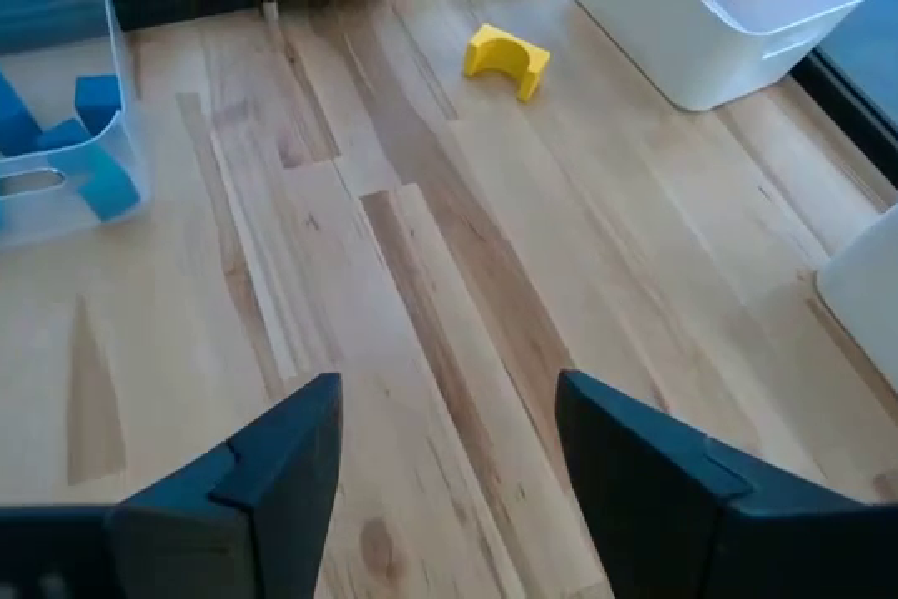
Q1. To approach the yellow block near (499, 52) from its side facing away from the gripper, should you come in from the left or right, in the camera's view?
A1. right

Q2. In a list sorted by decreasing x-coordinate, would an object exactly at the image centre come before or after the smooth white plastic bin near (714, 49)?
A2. after

